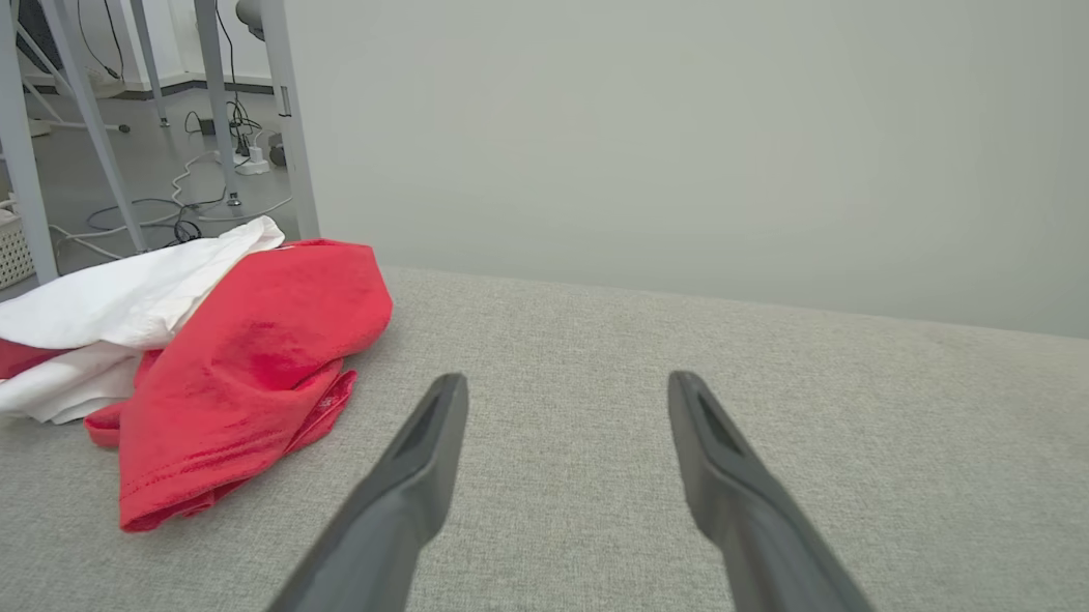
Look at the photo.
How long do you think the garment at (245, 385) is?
About 18.5 centimetres
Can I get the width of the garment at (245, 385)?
About 7.7 centimetres
